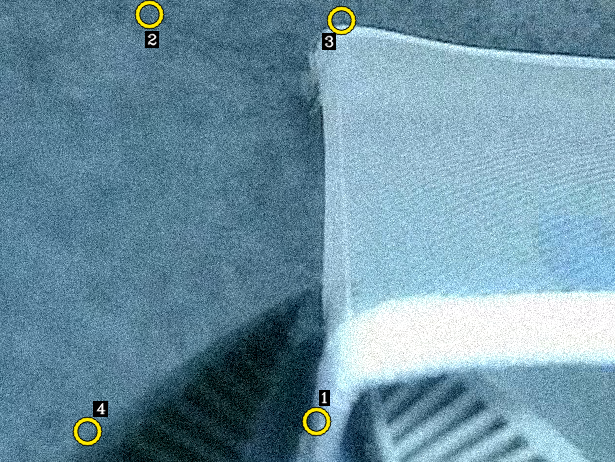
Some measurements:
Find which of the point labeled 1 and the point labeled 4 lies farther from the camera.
The point labeled 4

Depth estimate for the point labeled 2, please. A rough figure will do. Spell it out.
Three hundred one millimetres

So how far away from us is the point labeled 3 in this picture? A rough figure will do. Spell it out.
Two hundred ninety-three millimetres

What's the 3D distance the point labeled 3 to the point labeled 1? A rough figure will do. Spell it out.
Two hundred six millimetres

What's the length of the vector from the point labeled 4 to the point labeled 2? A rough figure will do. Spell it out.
One hundred thirty-nine millimetres

